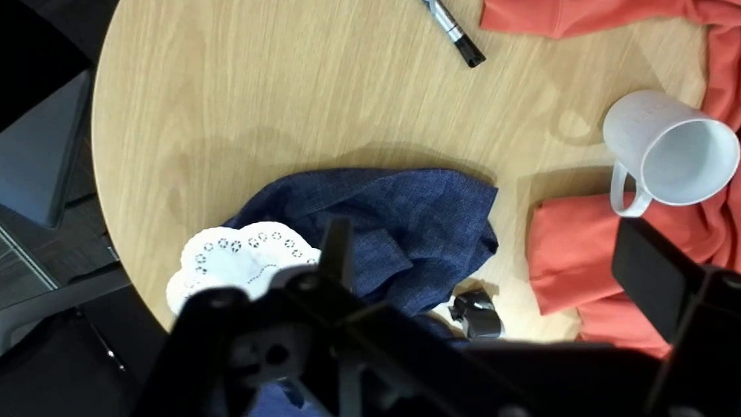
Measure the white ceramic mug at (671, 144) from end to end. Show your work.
Real size ≈ 11.7 cm
Opposite edges: (666, 93), (679, 205)
Size in the image = sqrt((679 - 666)^2 + (205 - 93)^2) = 113 px
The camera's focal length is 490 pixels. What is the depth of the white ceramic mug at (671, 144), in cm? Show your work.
Distance from the camera = focal length * real size / size in the image = 490 * 11.7 / 113 = 50.7 cm
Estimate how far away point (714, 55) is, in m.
0.52
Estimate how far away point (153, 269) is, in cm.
68.6
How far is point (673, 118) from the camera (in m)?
0.45
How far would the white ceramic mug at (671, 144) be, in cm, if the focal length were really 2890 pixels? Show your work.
Distance from the camera = focal length * real size / size in the image = 2890 * 11.7 / 113 = 299.2 cm
